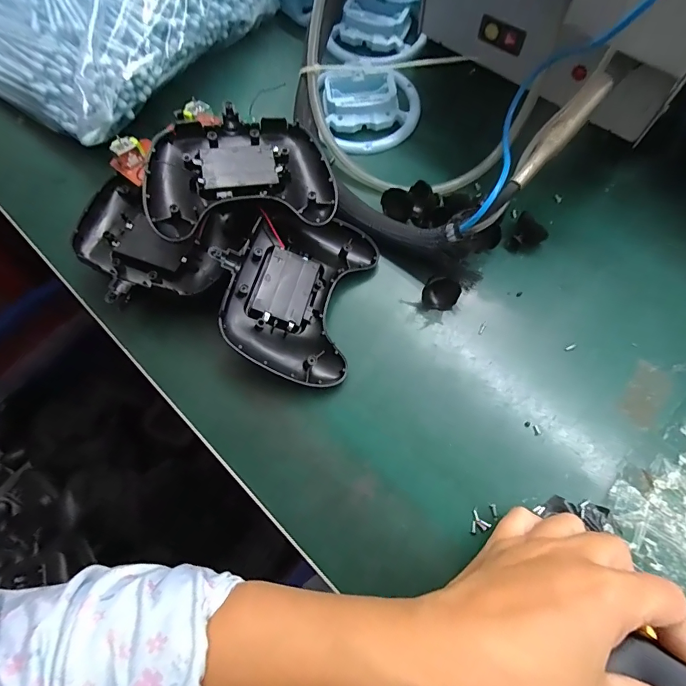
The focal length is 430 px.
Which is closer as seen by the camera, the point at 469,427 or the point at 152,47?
the point at 469,427

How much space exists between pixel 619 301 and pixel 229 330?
0.279m

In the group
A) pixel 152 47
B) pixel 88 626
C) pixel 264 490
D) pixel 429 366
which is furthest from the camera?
pixel 152 47

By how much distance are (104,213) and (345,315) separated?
0.195 m

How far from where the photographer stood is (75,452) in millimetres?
748

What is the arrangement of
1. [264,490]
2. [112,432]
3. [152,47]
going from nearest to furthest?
1. [264,490]
2. [152,47]
3. [112,432]

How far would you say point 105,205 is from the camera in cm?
31.9

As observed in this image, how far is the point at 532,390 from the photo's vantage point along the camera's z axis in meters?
0.283

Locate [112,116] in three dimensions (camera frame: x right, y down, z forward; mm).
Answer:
(-186, -182, 343)

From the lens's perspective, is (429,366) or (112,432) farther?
(112,432)

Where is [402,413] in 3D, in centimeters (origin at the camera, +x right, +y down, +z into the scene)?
(3.8, 4.6, 27.7)

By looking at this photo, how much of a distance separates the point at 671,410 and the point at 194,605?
0.994 ft

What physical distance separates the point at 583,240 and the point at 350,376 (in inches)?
8.38

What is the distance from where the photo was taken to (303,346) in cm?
28.9

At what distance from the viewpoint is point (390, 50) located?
40.7 centimetres

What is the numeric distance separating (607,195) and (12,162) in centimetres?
50.3

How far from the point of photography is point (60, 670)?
0.172m

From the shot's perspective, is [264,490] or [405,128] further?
[405,128]

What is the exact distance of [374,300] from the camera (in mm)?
312

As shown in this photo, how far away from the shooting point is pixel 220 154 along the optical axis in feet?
0.989

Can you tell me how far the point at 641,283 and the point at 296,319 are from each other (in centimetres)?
26.3

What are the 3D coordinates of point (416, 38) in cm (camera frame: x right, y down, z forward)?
(7.2, -29.7, 41.6)

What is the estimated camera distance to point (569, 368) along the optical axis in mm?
288
